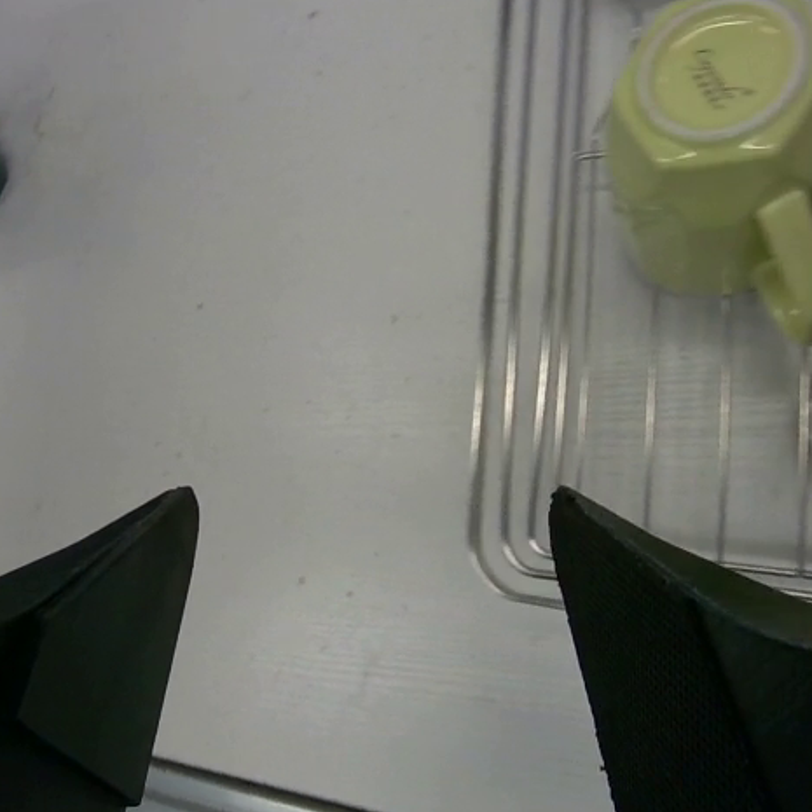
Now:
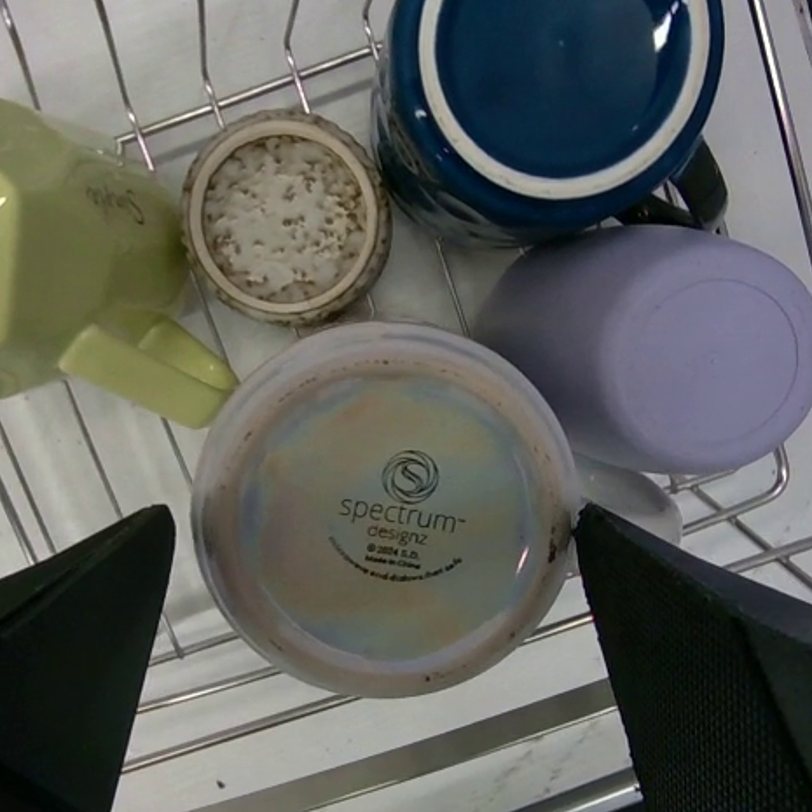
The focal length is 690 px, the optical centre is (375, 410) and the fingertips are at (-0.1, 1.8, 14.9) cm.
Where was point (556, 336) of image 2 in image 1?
out of view
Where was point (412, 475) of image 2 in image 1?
out of view
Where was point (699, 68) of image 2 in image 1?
out of view
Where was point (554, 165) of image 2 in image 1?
out of view
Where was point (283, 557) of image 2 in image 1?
out of view
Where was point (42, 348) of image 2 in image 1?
[774, 183]
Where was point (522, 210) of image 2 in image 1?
out of view
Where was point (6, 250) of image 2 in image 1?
out of view
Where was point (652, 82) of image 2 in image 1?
out of view
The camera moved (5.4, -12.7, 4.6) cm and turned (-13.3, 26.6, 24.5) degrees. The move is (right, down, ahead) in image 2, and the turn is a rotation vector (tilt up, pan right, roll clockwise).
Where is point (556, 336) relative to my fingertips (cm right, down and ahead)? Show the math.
Match in image 1: out of view, so can't triangulate
Depth ≈ 17.6 cm
Right of the camera = (x - centre x) · depth / focal length = (556 - 375) · 17.6 / 690 = 4.6 cm
Down from the camera = (y - centre y) · depth / focal length = (336 - 410) · 17.6 / 690 = -1.9 cm
From the fingertips = (right, down, depth) - fingertips = (4.6, -1.9, 17.6) - (-0.1, 1.8, 14.9) = (4.7, -3.7, 2.7) cm
Between the fingers? no
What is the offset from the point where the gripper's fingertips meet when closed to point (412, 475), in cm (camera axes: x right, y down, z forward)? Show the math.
Match in image 1: out of view, so can't triangulate
Depth ≈ 14.7 cm
Right of the camera = (x - centre x) · depth / focal length = (412 - 375) · 14.7 / 690 = 0.8 cm
Down from the camera = (y - centre y) · depth / focal length = (475 - 410) · 14.7 / 690 = 1.4 cm
From the fingertips = (right, down, depth) - fingertips = (0.8, 1.4, 14.7) - (-0.1, 1.8, 14.9) = (0.9, -0.4, -0.2) cm
Between the fingers? yes
